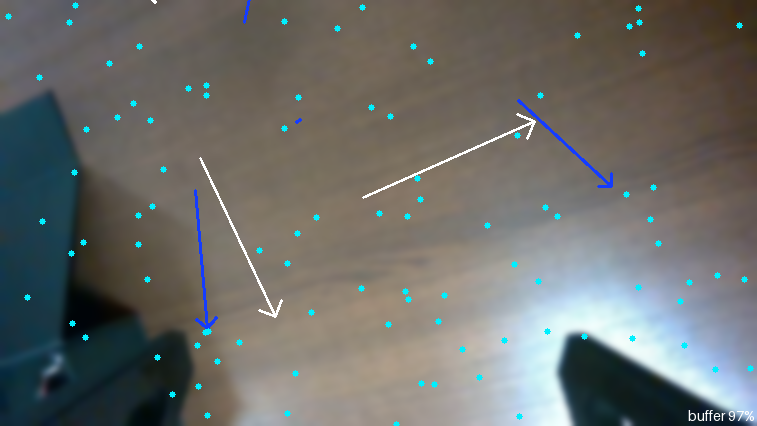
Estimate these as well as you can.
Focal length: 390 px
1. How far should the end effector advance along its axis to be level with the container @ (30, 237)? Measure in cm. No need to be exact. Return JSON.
{"answer_cm": 25}
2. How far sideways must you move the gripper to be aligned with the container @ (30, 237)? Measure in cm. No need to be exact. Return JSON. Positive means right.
{"right_cm": -34}
